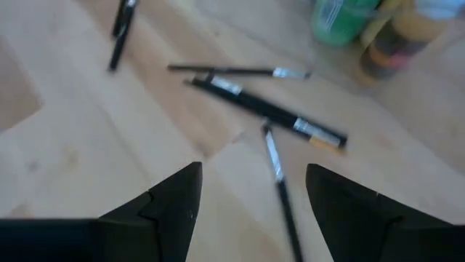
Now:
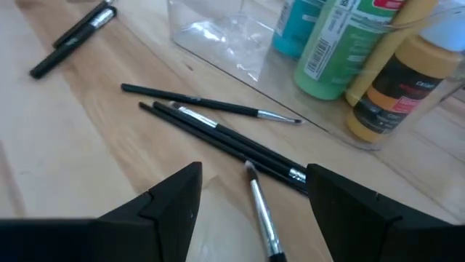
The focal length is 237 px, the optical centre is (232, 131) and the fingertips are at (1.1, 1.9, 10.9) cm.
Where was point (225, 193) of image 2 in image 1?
[249, 142]
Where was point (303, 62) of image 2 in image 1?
[318, 9]
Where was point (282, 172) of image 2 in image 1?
[289, 124]
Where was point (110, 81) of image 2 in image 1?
[160, 60]
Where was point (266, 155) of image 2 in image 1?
[278, 112]
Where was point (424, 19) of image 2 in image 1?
out of view
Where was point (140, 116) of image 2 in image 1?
[186, 92]
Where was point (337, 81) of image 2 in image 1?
[348, 28]
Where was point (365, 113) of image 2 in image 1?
[366, 65]
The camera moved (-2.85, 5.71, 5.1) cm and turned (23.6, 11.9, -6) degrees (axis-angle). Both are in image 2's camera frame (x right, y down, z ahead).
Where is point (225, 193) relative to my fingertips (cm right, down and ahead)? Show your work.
Match in image 1: (249, 142)
Lens distortion: small
With the camera's turn undone = (249, 142) rotated by (-23.6, -11.9, 6) degrees = (191, 248)
Shift in y = 248 - 193 = 55 px
Pixels from centre = 248 - 131 = 117 px
Depth = (focal length * move down - pixels from centre * move ahead) / shift = (237 * 5.71 - 117 * 5.1) / 55 = (1353.27 - 596.7) / 55 = 756.57 / 55 = 13.8 cm
Right of the camera = (x - centre x) * depth / focal length = (225 - 232) * 13.8 / 237 = -0.4 cm
Down from the camera = (y - centre y) * depth / focal length = (193 - 131) * 13.8 / 237 = 3.6 cm
From the fingertips = (right, down, depth) - fingertips = (-0.4, 3.6, 13.8) - (1.1, 1.9, 10.9) = (-1.5, 1.7, 2.9) cm
Between the fingers? no
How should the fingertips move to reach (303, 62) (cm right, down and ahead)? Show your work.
Match in image 1: (318, 9)
Lens distortion: small
With the camera's turn undone = (318, 9) rotated by (-23.6, -11.9, 6) degrees = (265, 125)
Shift in y = 125 - 62 = 63 px
Pixels from centre = 125 - 131 = -6 px
Depth = (focal length * move down - pixels from centre * move ahead) / shift = (237 * 5.71 - (-6) * 5.1) / 63 = (1353.27 - (-30.6)) / 63 = 1383.87 / 63 = 22.0 cm
Right of the camera = (x - centre x) * depth / focal length = (303 - 232) * 22.0 / 237 = 6.6 cm
Down from the camera = (y - centre y) * depth / focal length = (62 - 131) * 22.0 / 237 = -6.4 cm
From the fingertips = (right, down, depth) - fingertips = (6.6, -6.4, 22.0) - (1.1, 1.9, 10.9) = (5.5, -8.3, 11.1) cm
Between the fingers? no
